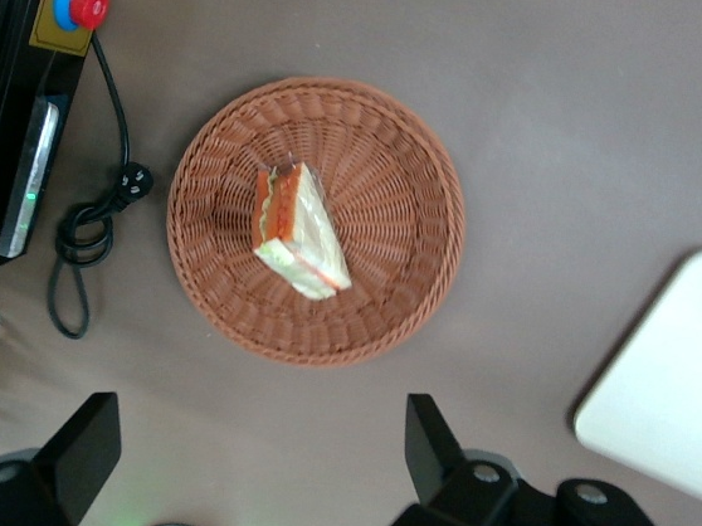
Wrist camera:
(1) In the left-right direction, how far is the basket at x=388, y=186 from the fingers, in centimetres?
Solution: 10.2 cm to the right.
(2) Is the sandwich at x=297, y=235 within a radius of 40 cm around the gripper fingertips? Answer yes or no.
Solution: Yes.
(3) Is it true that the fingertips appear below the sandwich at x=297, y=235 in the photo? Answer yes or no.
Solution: Yes.
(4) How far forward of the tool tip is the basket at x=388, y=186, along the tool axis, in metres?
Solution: 0.352 m.
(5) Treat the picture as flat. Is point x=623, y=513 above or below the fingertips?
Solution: Below.
